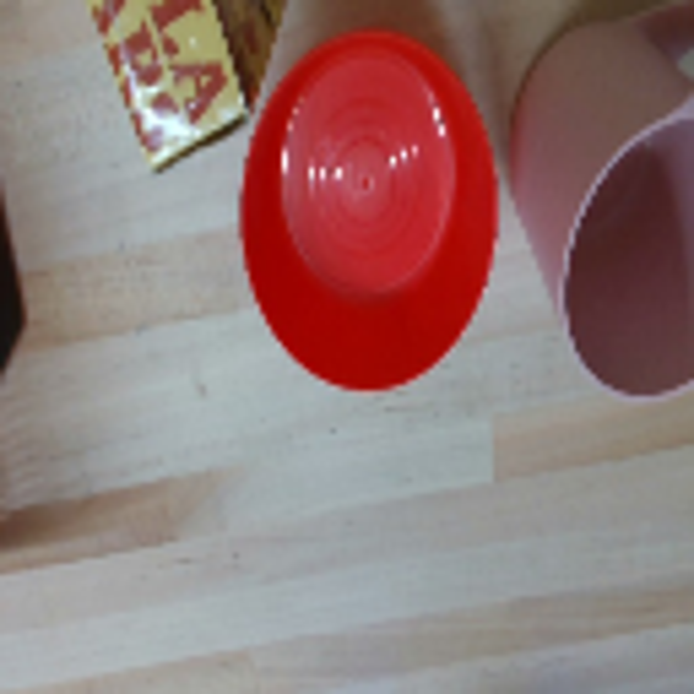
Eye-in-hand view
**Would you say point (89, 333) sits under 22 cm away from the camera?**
no

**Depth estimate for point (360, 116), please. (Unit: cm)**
33.5 cm

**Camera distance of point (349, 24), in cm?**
32.0 cm

